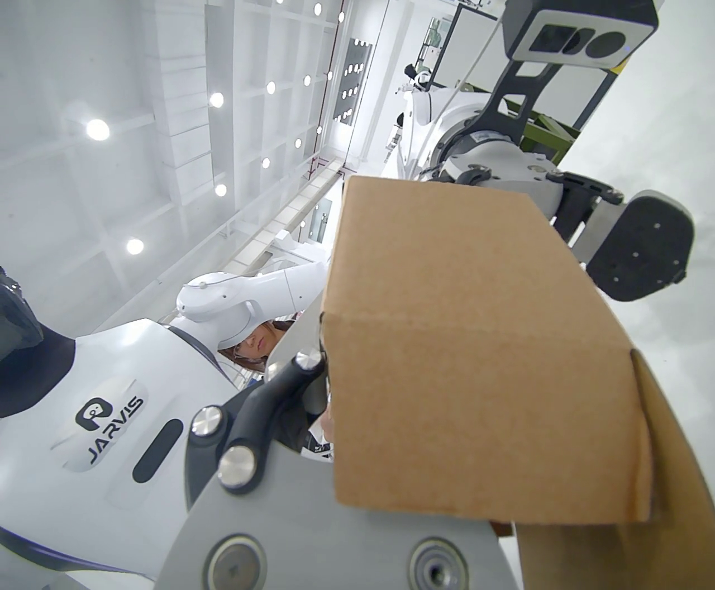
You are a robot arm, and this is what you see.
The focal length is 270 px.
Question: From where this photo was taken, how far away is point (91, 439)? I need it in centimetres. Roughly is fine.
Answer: 24 centimetres

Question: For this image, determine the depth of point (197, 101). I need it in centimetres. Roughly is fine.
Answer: 394 centimetres

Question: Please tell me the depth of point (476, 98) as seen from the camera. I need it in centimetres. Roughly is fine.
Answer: 24 centimetres

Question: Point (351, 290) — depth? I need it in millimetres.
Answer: 73 millimetres

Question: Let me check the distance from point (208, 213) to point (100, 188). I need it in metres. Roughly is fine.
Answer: 1.76 metres

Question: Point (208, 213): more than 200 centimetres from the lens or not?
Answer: yes

